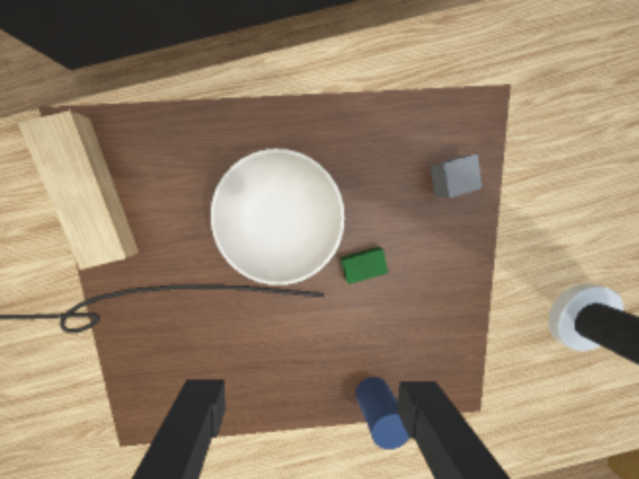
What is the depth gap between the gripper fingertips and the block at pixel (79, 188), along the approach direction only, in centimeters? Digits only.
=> 25.7
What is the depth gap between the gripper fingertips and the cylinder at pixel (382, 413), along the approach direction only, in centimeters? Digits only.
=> 23.2
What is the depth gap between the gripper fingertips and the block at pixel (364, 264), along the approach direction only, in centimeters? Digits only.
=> 28.8
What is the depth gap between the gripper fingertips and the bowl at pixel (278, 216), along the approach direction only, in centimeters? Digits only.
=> 30.0
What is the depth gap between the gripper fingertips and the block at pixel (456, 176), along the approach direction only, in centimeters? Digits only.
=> 27.5
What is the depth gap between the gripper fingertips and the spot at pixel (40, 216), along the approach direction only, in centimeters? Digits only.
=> 29.3
